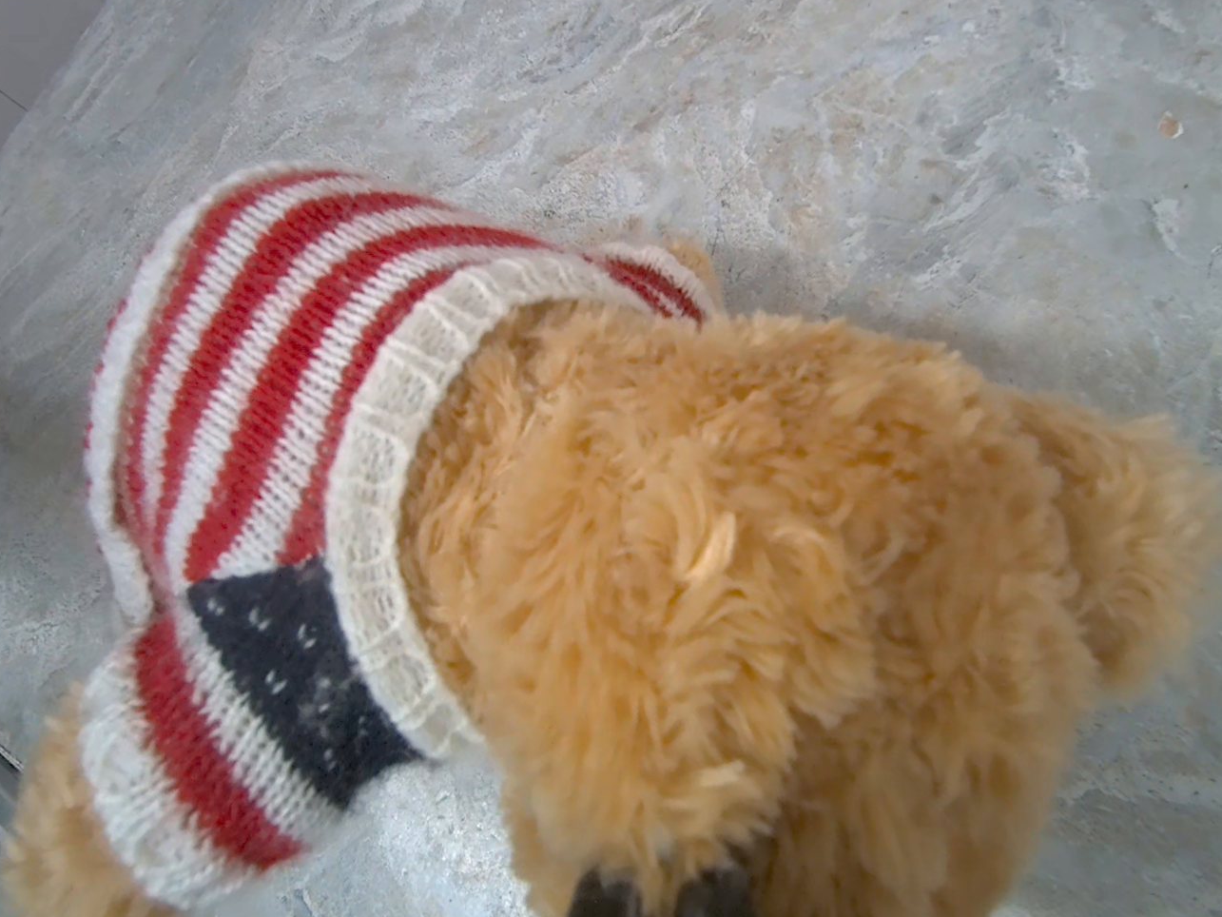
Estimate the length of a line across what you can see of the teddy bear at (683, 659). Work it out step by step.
Actual span ≈ 17.9 cm
Edges: (100, 547), (1076, 735)
Apparent span = sqrt((1076 - 100)^2 + (735 - 547)^2) = 994 px
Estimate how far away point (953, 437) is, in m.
0.09
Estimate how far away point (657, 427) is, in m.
0.09
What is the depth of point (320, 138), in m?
0.40
